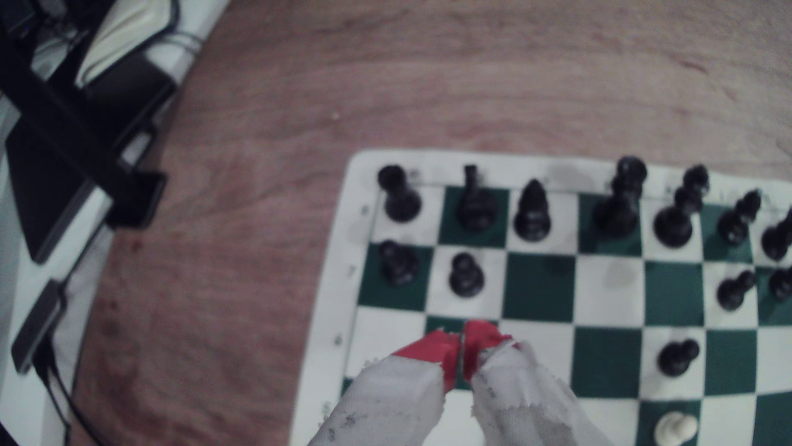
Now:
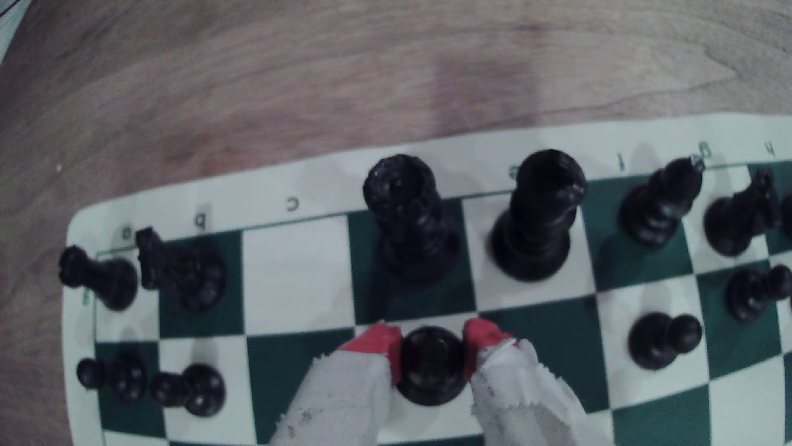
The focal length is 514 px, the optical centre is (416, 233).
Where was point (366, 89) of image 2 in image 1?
[590, 126]
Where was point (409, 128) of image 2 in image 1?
[614, 154]
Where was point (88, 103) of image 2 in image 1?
[365, 77]
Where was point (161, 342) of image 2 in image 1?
[438, 248]
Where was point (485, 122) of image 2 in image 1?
[654, 160]
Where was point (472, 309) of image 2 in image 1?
[641, 257]
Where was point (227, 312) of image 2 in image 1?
[495, 235]
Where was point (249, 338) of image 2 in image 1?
[508, 253]
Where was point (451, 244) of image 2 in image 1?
[634, 218]
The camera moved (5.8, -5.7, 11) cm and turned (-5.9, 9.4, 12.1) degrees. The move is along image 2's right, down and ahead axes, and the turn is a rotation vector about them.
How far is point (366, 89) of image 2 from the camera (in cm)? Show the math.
In image 1: (590, 126)
Lens distortion: too large to triangulate
Depth ≈ 18.1 cm
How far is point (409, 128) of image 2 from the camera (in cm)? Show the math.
In image 1: (614, 154)
Lens distortion: too large to triangulate
Depth ≈ 17.4 cm
